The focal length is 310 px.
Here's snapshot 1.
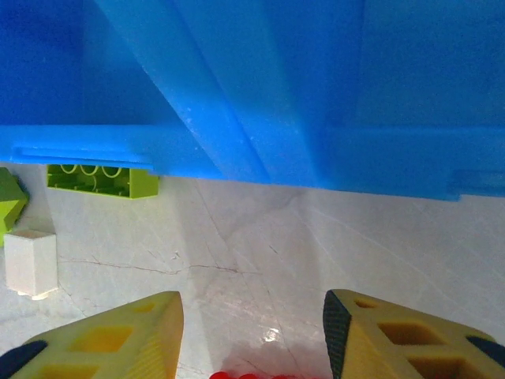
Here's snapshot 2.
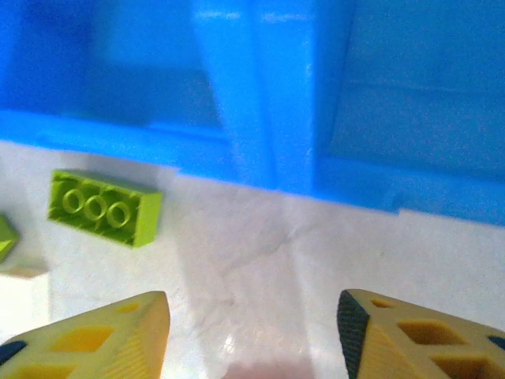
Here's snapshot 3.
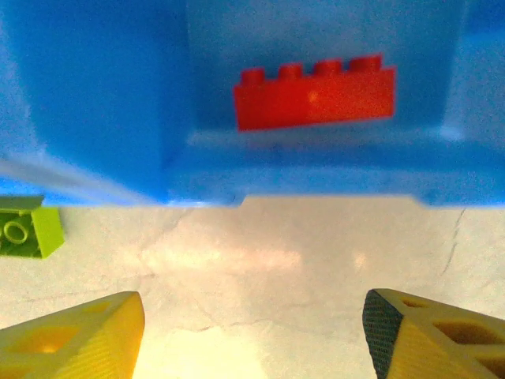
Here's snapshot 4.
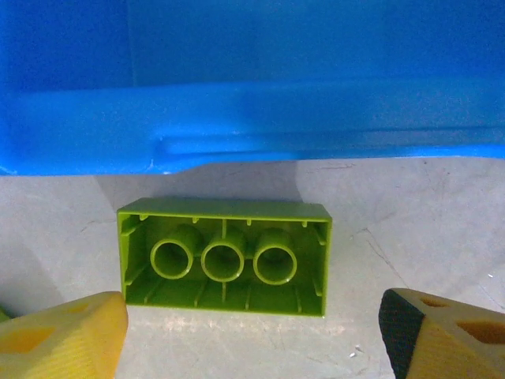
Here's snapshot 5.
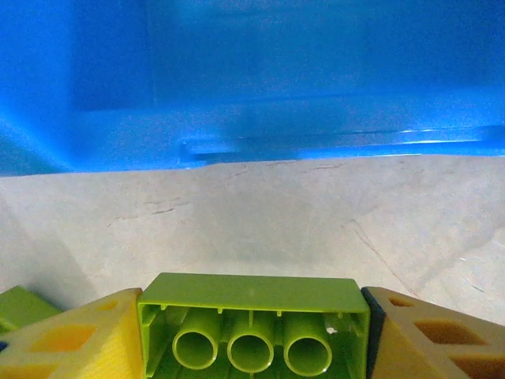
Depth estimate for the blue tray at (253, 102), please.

0.072 m

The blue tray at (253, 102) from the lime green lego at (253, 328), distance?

0.056 m

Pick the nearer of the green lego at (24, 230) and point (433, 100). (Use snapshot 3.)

point (433, 100)

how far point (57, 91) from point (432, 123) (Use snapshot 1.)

0.181 m

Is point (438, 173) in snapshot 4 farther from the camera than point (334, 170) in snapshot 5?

no

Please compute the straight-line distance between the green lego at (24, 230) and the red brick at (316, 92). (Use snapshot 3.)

0.173 m

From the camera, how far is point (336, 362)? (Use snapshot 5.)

0.084 m

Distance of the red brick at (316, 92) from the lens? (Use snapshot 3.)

0.122 m

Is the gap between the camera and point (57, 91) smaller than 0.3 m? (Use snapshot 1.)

yes

